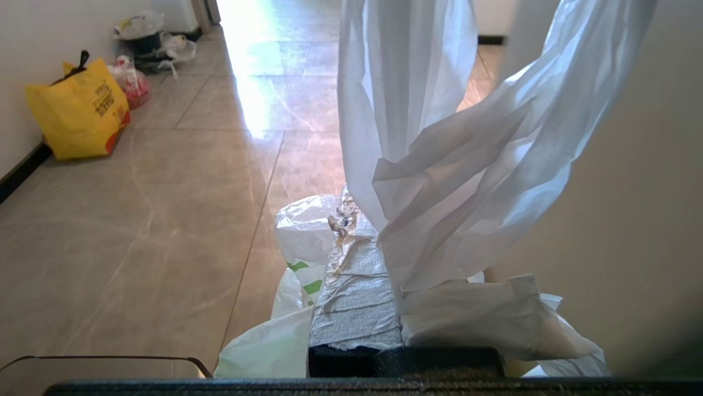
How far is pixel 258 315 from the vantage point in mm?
803

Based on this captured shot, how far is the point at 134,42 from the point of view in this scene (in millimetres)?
1483

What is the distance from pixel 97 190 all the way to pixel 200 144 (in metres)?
0.34

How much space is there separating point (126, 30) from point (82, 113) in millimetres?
615

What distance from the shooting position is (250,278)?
875 mm

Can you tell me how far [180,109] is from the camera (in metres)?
1.41

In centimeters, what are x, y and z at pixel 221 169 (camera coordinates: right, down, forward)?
(-42.7, -9.5, 115.3)

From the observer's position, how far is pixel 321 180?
112.2 cm

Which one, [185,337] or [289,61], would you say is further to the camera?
[289,61]

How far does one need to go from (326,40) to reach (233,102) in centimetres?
71.4

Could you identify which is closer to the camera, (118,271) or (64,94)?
(118,271)

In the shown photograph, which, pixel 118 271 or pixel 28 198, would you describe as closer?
pixel 118 271

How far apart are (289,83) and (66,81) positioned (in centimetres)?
77.7

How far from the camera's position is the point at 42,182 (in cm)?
111.0

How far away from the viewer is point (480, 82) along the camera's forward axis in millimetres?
1572

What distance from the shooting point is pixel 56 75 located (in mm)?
1242

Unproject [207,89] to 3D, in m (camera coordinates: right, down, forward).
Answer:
(-0.617, -0.466, 1.511)

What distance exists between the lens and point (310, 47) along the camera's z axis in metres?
1.80

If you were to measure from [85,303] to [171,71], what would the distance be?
1.18 meters

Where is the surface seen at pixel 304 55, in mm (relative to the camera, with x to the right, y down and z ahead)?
(-235, -703, 1741)

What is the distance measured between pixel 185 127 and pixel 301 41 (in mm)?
860

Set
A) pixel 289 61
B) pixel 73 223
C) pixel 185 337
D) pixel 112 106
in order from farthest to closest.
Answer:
pixel 289 61 → pixel 112 106 → pixel 73 223 → pixel 185 337

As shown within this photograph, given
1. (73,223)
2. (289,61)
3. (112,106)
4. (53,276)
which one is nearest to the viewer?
(53,276)
